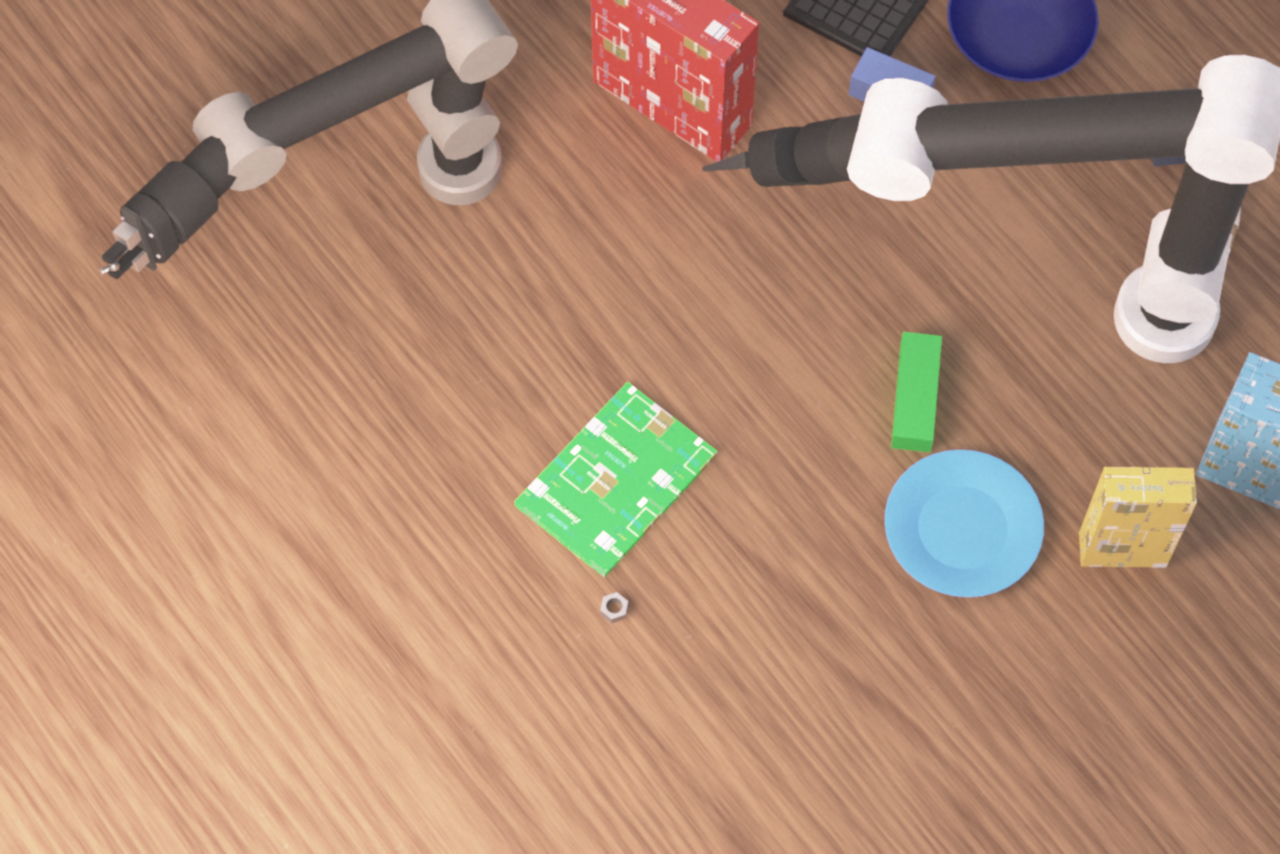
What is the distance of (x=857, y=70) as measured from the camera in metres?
3.028

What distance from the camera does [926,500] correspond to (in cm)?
285.4

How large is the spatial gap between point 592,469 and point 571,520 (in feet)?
0.201

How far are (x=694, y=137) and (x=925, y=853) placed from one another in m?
0.830

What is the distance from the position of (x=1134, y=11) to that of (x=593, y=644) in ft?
3.184

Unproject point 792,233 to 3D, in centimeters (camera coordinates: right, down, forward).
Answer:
(16.6, -21.1, 298.8)

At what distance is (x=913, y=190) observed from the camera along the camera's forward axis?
2681 millimetres

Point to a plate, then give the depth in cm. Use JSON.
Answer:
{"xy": [964, 523], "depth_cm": 284.4}

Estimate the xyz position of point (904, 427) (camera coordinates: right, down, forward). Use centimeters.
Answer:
(27.5, 0.1, 285.7)

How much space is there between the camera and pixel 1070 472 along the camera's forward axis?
287.2 centimetres

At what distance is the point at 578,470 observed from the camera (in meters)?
2.863

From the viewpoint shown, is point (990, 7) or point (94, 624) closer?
point (94, 624)

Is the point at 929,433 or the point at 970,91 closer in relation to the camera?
the point at 929,433

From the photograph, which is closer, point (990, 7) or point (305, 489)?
point (305, 489)

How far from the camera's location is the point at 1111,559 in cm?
280.9

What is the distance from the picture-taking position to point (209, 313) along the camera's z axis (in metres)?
2.949

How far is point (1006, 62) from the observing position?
10.079 ft

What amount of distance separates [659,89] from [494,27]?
0.276m
